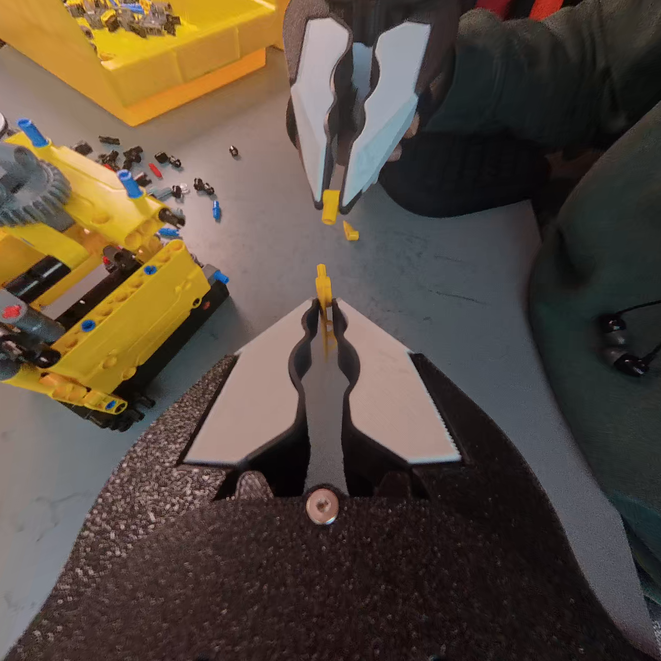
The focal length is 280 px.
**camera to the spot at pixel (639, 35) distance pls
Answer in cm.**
The camera is 22.6 cm from the spot at pixel (639, 35).

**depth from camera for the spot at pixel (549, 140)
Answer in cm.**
Roughly 29.1 cm.

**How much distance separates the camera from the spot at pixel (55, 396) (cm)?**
Depth: 10.8 cm.

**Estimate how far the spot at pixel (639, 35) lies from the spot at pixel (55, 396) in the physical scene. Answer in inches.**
About 18.2 in, straight-line.

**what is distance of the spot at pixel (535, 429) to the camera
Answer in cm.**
About 18.4 cm.

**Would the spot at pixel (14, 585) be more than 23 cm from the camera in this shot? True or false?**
False.

